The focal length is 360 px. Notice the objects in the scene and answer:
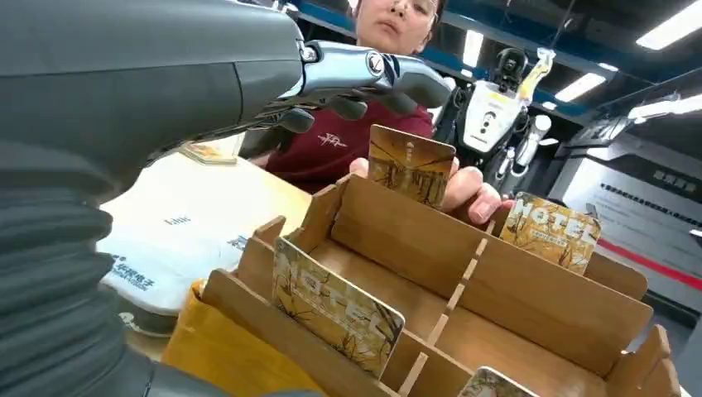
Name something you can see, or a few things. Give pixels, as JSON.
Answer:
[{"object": "card", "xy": [411, 163]}]

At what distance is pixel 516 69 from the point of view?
1654 millimetres
